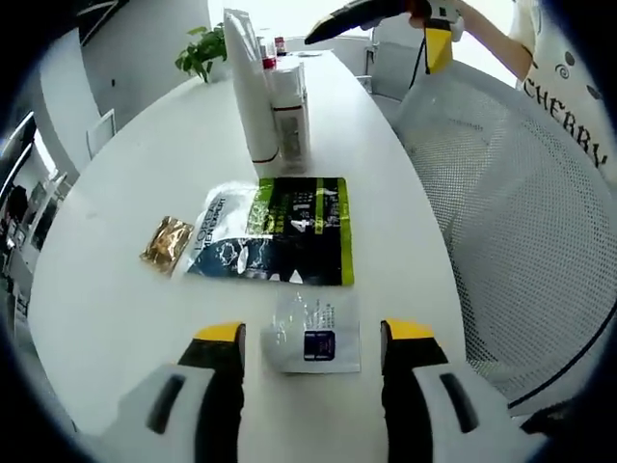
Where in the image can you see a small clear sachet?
(311,333)

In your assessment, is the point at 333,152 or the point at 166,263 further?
the point at 333,152

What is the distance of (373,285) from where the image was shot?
0.15 m

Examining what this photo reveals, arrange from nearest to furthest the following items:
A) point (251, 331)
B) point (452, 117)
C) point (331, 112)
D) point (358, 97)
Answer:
point (251, 331), point (452, 117), point (331, 112), point (358, 97)

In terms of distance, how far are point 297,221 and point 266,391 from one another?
5.74 inches

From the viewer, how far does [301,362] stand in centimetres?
12.1

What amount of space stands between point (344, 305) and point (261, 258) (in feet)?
0.25

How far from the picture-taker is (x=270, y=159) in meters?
0.20

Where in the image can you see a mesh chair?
(511, 212)

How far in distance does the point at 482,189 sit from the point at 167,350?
33.4 cm

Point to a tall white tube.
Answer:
(247, 87)

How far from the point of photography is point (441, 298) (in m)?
0.14

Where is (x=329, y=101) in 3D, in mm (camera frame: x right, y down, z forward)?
(34, -269, 364)

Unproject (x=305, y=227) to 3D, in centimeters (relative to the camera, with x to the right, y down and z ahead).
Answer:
(-0.7, -0.3, 18.2)

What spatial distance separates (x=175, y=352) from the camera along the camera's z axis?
0.12 meters

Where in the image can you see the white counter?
(106,289)

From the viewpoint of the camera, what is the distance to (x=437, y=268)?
0.509 ft

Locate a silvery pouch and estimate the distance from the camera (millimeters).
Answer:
(289, 337), 132 millimeters

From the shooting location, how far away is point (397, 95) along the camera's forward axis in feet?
4.16

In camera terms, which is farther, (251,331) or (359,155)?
(359,155)

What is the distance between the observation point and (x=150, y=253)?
0.17m

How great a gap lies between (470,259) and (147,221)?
0.38 meters

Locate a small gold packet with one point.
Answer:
[167, 241]
